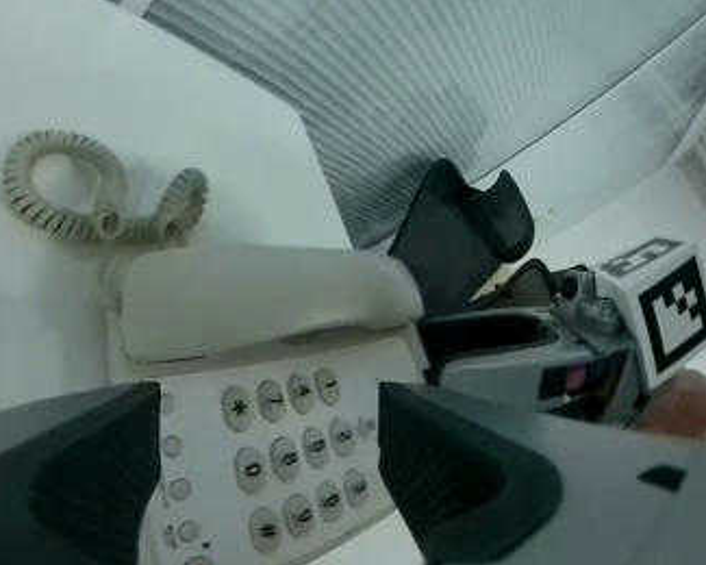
The photo places point (16,9) at a depth of 119 mm.
Between point (413,250) and point (11,209), the lens is nearest to point (11,209).
From the viewpoint of this photo, point (146,53) is 237 mm away.
